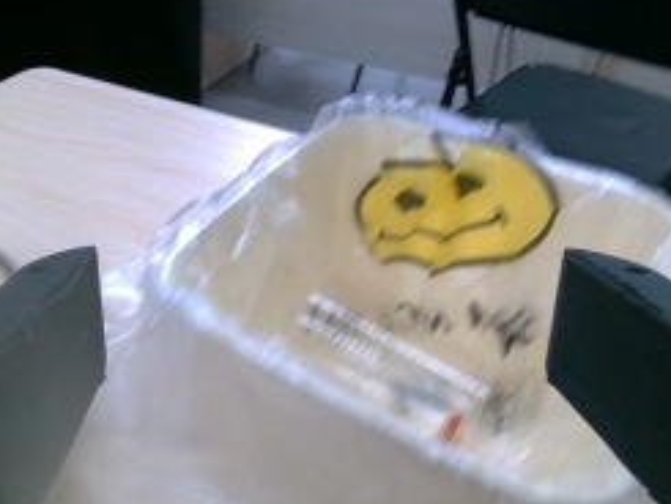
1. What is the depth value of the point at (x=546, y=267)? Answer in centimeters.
about 28.3cm
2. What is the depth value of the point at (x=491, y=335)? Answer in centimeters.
about 32.6cm
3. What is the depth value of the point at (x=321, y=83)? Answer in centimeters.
about 213.9cm
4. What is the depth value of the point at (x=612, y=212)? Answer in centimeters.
about 26.1cm
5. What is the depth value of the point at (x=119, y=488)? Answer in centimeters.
about 28.6cm
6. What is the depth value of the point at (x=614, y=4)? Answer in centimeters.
about 84.9cm
